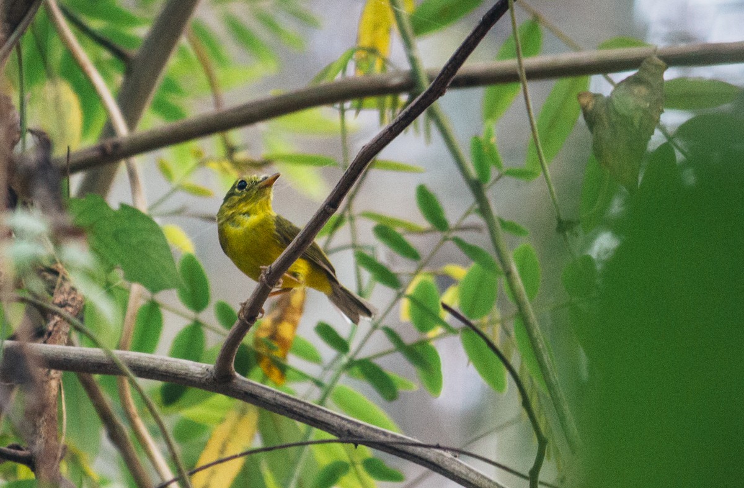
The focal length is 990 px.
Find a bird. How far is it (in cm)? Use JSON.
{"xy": [269, 241], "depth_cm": 60.8}
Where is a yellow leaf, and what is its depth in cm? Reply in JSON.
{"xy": [278, 334], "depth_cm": 56.1}
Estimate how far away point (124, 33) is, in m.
0.746
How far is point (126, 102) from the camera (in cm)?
68.7
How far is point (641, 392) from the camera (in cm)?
26.7
